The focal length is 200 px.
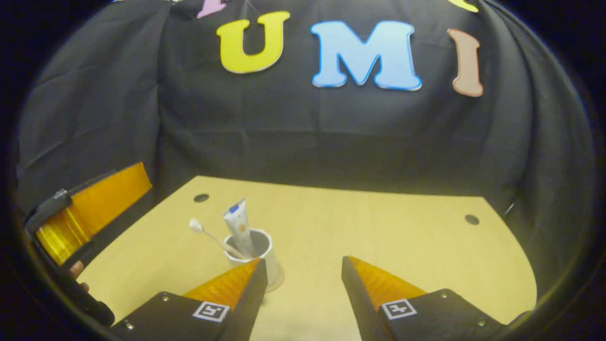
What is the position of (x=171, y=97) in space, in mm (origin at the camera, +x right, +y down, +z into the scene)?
(-620, -418, 759)

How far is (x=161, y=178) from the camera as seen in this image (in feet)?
2.80

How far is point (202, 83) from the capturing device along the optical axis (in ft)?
2.43

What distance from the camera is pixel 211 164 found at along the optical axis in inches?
34.78

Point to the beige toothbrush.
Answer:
(232, 252)

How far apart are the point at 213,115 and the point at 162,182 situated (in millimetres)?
475

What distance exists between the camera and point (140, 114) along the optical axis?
731mm

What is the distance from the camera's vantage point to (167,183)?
0.87 m

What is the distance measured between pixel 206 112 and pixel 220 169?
12.36 inches

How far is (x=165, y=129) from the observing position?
0.80 meters

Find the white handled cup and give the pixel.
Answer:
(264,255)

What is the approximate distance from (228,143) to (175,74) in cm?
50.6

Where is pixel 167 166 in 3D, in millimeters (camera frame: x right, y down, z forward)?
(-679, -45, 848)

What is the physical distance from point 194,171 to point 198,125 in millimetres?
257

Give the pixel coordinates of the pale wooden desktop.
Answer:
[402, 240]

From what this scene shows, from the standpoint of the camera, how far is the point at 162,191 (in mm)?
868

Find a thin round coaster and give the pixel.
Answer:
[277, 285]

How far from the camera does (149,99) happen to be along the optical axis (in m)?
0.72

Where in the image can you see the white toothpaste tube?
[237, 225]
